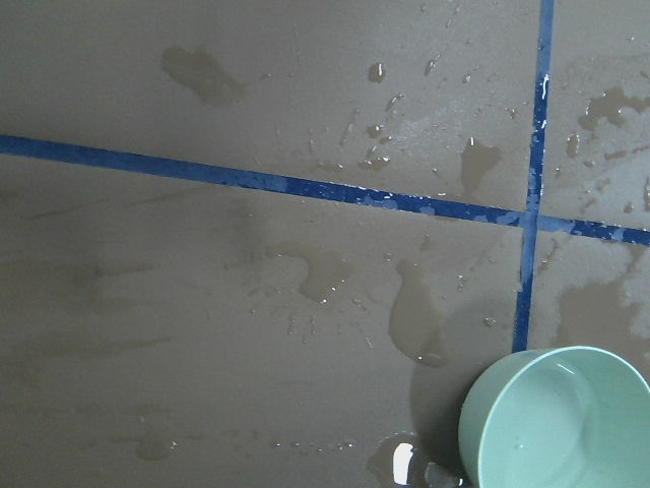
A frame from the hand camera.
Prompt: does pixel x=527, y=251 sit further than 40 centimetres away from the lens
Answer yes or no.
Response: no

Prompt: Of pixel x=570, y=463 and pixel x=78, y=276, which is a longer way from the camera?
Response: pixel x=570, y=463

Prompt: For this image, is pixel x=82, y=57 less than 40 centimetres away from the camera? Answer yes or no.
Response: yes

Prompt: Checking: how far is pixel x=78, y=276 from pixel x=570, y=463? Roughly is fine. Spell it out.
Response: thirty-two centimetres

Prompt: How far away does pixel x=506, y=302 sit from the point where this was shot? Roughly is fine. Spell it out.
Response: thirty centimetres

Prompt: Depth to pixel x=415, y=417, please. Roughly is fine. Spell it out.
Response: twenty-nine centimetres

